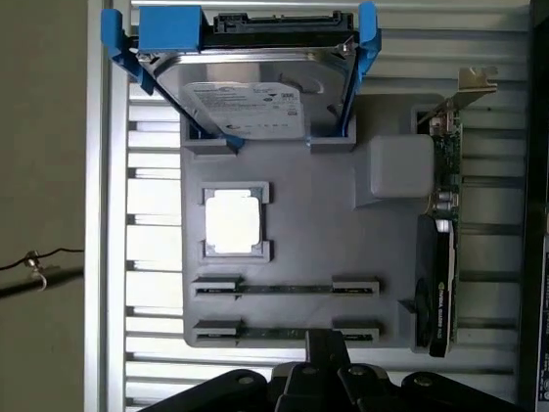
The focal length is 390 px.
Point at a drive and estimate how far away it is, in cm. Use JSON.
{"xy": [246, 100], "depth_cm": 21.9}
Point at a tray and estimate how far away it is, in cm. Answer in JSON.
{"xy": [304, 238], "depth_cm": 31.6}
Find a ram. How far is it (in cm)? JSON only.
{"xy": [286, 288], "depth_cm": 31.4}
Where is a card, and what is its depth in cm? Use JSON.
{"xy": [438, 278], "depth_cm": 24.2}
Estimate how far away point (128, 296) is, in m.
0.332
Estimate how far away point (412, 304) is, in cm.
30.0
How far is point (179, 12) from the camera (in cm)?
16.0
